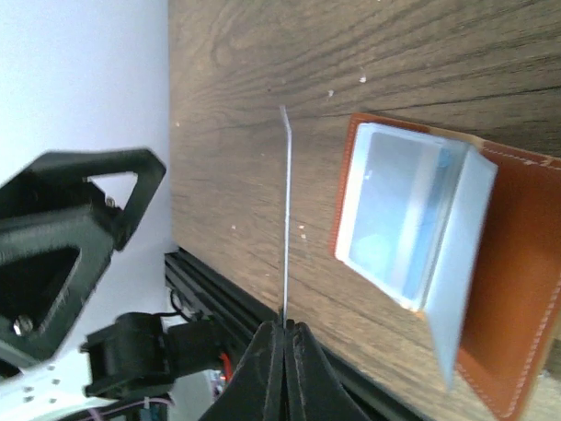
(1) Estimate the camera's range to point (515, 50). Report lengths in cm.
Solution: roughly 15.8 cm
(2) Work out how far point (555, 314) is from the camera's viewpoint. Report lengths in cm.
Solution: roughly 13.7 cm
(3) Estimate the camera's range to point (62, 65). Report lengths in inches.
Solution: roughly 23.5 in
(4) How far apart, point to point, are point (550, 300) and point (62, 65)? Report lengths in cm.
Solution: roughly 71.3 cm
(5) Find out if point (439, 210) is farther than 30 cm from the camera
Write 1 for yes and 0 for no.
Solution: 0
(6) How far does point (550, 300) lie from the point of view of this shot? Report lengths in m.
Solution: roughly 0.139 m
